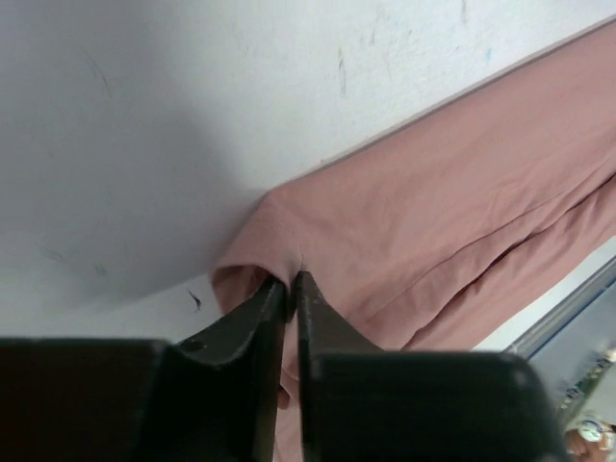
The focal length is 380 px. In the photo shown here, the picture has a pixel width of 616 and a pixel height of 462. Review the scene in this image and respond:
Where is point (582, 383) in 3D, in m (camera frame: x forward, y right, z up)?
(0.912, 0.676, -0.368)

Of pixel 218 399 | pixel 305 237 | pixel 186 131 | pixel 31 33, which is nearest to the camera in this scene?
pixel 218 399

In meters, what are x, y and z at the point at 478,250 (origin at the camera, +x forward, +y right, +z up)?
(0.253, 0.116, -0.012)

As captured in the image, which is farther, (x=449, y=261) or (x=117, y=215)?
(x=449, y=261)

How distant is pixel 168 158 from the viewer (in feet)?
0.394

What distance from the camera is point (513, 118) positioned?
8.15 inches

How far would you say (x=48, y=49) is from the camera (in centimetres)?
9.1

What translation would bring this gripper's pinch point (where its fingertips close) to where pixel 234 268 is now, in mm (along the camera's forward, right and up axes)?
(1, -23, 4)

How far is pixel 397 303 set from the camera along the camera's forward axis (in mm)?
233

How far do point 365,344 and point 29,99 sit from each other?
10.1 cm

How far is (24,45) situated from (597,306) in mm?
753

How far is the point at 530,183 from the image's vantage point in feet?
0.813

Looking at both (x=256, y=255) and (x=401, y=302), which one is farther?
(x=401, y=302)

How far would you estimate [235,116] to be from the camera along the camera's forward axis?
125mm

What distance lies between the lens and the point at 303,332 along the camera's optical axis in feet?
0.285

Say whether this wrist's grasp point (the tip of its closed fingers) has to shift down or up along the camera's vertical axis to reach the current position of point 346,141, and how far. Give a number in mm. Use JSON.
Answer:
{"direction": "up", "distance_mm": 56}

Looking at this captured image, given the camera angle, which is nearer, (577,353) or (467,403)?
(467,403)

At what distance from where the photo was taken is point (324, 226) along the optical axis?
0.551 ft

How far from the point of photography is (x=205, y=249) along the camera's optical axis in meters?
0.145

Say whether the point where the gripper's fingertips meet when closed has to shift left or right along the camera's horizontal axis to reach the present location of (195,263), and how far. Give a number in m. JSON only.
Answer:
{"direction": "left", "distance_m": 0.037}

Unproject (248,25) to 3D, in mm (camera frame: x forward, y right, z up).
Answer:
(113, -18, 63)

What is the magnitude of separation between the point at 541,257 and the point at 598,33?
0.161m

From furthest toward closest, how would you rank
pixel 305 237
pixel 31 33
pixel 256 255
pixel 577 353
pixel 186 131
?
pixel 577 353 > pixel 305 237 > pixel 256 255 > pixel 186 131 > pixel 31 33

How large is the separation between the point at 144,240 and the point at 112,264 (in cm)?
1.3

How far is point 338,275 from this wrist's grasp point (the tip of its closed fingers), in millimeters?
43

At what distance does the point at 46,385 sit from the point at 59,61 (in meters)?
0.093
